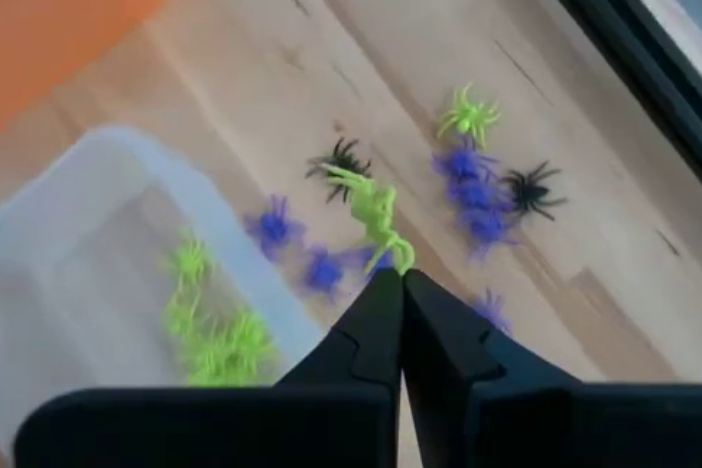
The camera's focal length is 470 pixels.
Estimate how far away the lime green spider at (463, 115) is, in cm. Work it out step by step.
Physical size: about 2.1 cm
Edge pixels: (450, 109), (487, 126)
Size in the image = sqrt((487 - 450)^2 + (126 - 109)^2) = 41 px
Depth = focal length * physical size / size in the image = 470 * 2.1 / 41 = 24.1 cm
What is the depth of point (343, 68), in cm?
24.9
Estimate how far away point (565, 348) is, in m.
0.237
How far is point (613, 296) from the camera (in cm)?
23.5
